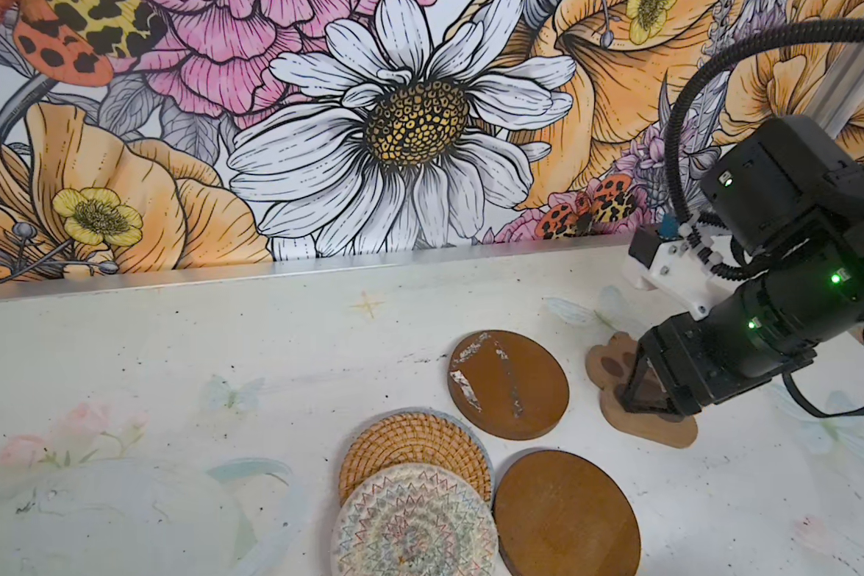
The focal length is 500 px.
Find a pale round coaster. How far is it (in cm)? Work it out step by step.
Pixel: (415, 530)
Endpoints: (333, 536), (492, 567)
Span in the image = sqrt((492 - 333)**2 + (567 - 536)**2) = 162 px
Real span ~ 10.3 cm
Depth = focal length * real span / span in the image = 500 * 10.3 / 162 = 31.8 cm
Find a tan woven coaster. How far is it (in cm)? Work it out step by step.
Pixel: (415, 438)
Endpoints: (344, 458), (486, 458)
Span in the image = 486 - 344 = 142 px
Real span ~ 10.5 cm
Depth = focal length * real span / span in the image = 500 * 10.5 / 142 = 37.0 cm
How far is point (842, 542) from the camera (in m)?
0.409
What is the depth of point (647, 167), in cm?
63.9
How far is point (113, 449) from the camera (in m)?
0.338
